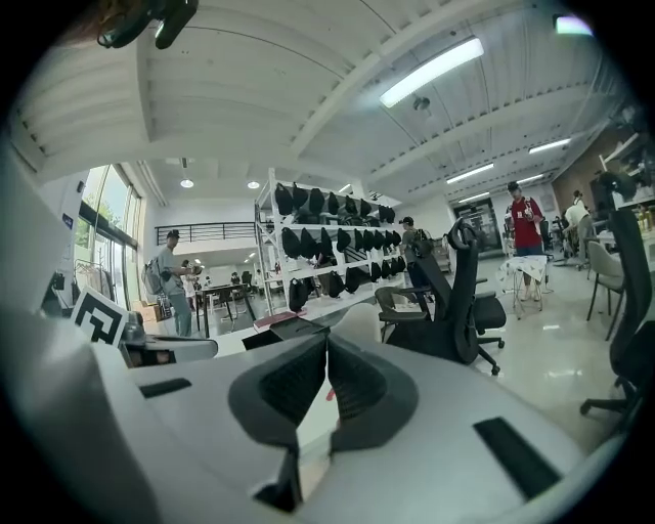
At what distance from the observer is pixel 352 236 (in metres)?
1.70

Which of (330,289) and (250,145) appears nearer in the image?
(330,289)

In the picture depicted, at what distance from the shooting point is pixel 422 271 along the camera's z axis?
42.64 inches

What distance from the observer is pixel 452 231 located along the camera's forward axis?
621mm

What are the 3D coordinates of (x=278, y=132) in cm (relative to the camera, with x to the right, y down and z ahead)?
(-63.0, -170.5, 166.5)

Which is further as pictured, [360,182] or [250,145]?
[360,182]

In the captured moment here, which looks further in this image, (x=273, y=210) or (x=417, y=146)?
(x=417, y=146)

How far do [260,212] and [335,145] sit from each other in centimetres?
161.6

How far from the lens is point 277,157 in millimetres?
1875

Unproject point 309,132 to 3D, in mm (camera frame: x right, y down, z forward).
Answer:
(-205, -1584, 1587)

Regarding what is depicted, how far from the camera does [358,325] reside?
2.637 feet

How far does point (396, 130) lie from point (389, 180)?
1569 mm

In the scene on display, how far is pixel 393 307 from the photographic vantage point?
1643 millimetres

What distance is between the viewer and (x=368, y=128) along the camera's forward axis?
181.8 centimetres

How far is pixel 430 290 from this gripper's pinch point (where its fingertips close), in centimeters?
126.7

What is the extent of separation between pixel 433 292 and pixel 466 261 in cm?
57.8

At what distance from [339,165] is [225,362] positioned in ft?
10.17

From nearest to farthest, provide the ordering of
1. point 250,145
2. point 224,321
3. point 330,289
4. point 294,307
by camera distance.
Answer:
1. point 294,307
2. point 330,289
3. point 250,145
4. point 224,321

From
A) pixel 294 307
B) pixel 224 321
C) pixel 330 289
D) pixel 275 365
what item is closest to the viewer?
pixel 275 365

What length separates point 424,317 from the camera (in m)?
0.60

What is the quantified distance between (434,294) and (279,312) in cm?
143.8

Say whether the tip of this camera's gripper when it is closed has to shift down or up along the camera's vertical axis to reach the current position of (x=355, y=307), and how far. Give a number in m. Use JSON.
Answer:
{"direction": "down", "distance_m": 0.225}

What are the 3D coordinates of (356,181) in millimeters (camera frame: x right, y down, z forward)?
(597, -1544, 2808)

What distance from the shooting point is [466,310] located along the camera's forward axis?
0.56m

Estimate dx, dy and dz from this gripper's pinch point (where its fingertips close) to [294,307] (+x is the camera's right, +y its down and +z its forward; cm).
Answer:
(-23.2, 30.1, 101.1)

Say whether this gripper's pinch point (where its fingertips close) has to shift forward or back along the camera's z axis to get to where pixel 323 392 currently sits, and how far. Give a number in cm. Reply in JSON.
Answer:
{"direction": "forward", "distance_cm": 20.8}

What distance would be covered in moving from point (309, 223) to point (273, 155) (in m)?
1.23
